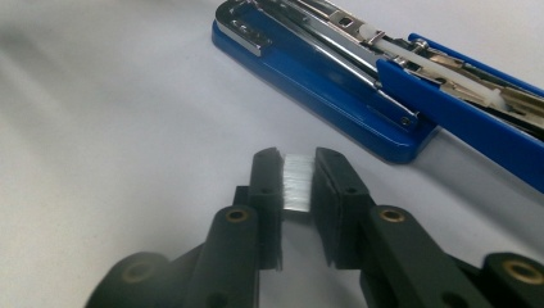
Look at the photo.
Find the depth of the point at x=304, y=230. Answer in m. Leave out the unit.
0.097
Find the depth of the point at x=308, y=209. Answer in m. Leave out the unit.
0.088
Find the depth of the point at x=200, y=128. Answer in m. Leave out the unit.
0.132
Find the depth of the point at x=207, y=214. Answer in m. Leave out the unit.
0.109
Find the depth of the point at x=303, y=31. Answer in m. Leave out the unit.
0.131
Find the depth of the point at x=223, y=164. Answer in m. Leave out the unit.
0.121
